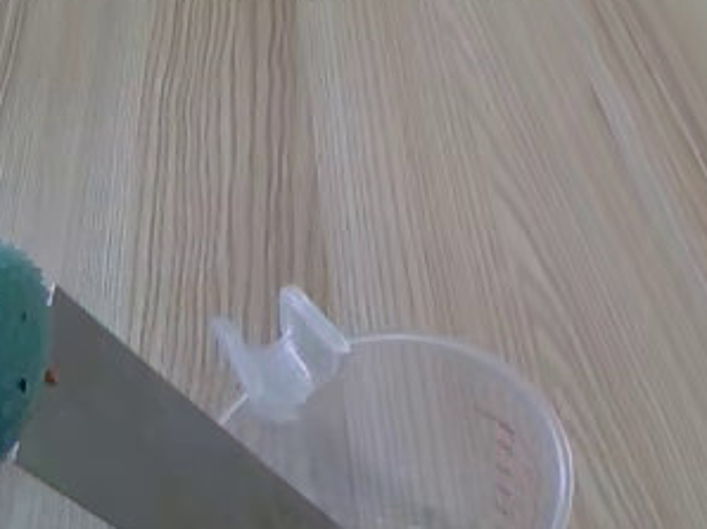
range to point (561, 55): 0.478 metres
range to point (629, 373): 0.340 metres
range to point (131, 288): 0.402 metres
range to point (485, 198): 0.413 metres
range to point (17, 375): 0.108 metres
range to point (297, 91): 0.481 metres
